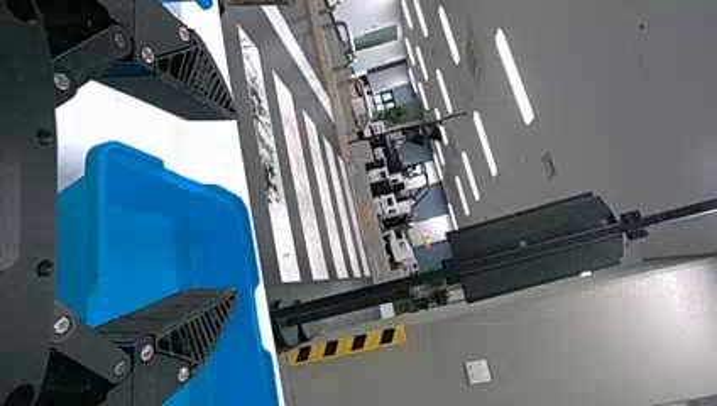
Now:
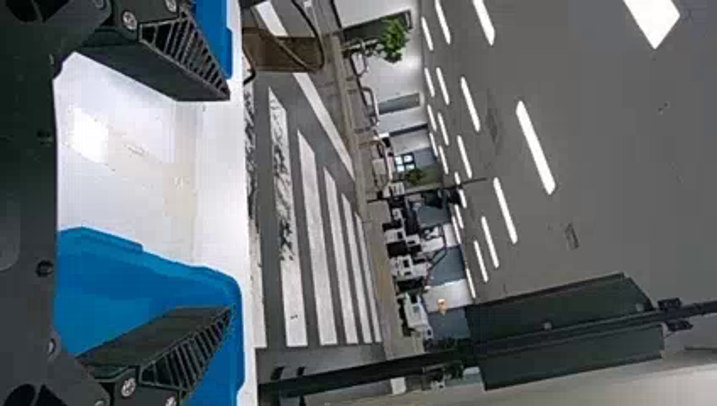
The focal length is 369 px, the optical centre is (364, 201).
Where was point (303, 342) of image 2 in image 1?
[297, 278]
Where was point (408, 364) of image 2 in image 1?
[397, 285]
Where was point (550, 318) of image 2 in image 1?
[525, 236]
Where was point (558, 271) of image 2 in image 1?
[535, 199]
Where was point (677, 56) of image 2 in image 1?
out of view
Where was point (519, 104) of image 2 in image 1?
[499, 33]
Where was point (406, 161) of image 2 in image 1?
[386, 99]
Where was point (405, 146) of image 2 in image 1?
[383, 83]
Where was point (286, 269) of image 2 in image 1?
[274, 211]
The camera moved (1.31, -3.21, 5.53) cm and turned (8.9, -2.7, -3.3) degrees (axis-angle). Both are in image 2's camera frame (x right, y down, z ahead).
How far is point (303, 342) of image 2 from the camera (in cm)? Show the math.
Match in image 1: (297, 278)
Lens distortion: small
Corrected for the turn = (297, 278) rotated by (-8.9, 2.7, 3.3) degrees = (306, 336)
Disparity in y = 336 - 342 = -6 px, too small to triangulate
Depth by eye ≈ 284.8 cm
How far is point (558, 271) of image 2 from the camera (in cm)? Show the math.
Match in image 1: (535, 199)
Lens distortion: small
Corrected for the turn = (535, 199) rotated by (-8.9, 2.7, 3.3) degrees = (557, 268)
Disparity in y = 268 - 271 = -3 px, too small to triangulate
Depth by eye ≈ 478.8 cm
